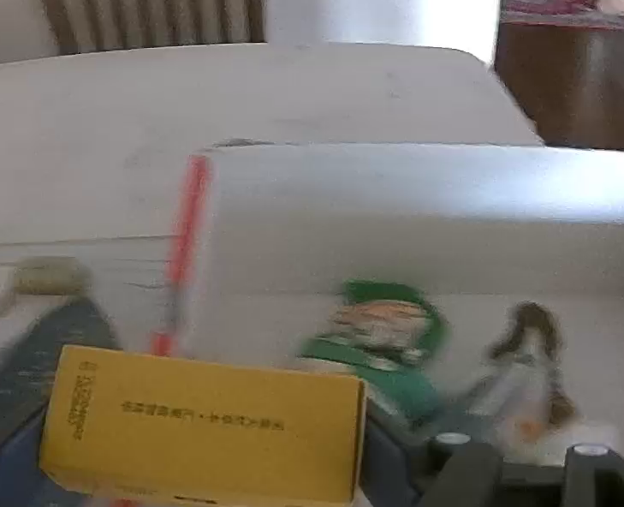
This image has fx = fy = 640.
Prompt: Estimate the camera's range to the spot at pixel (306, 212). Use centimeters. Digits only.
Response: 35.3

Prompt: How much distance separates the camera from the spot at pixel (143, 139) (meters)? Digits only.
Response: 0.527

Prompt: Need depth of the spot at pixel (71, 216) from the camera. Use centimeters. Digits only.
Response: 46.0

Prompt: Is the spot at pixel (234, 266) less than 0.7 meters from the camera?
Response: yes

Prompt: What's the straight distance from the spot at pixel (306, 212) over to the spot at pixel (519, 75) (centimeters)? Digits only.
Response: 201.5

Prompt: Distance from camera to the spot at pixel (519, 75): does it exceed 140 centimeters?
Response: yes

